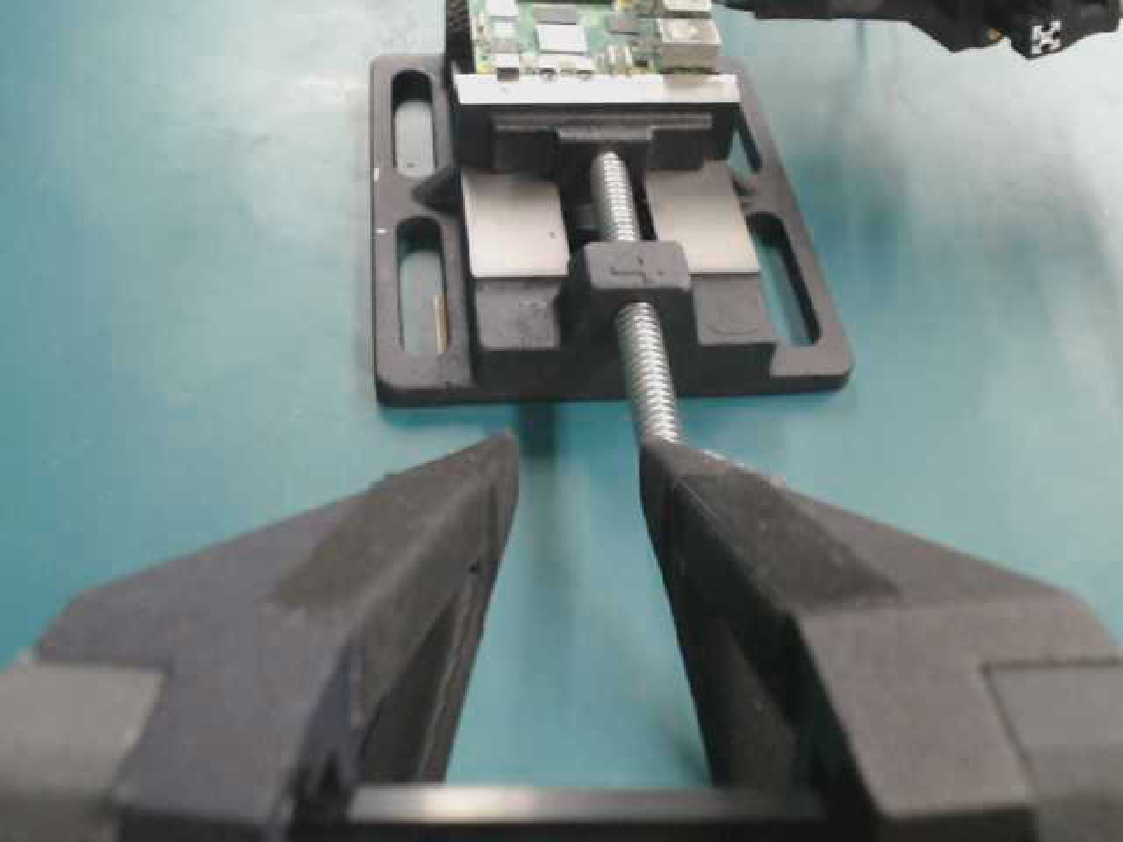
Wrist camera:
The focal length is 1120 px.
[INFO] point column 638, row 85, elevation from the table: 5.7 centimeters
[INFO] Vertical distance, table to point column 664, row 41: 6.7 centimeters
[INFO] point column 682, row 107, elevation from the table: 5.5 centimeters
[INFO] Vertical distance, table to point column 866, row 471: 0.0 centimeters
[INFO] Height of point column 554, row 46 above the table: 5.7 centimeters
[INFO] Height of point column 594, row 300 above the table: 4.9 centimeters
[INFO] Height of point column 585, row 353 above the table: 2.4 centimeters
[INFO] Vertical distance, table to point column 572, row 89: 5.7 centimeters
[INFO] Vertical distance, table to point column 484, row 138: 4.3 centimeters
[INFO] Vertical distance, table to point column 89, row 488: 0.0 centimeters
